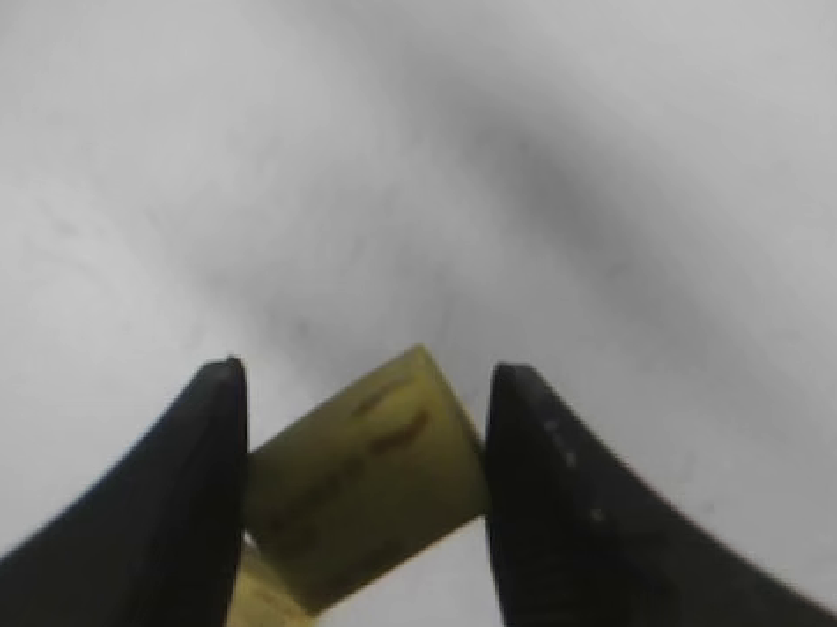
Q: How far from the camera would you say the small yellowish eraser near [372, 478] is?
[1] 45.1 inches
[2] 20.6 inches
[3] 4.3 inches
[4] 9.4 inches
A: [3] 4.3 inches
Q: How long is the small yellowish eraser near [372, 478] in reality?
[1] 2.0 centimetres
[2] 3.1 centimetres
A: [2] 3.1 centimetres
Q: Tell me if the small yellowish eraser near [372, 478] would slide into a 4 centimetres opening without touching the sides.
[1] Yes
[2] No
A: [1] Yes
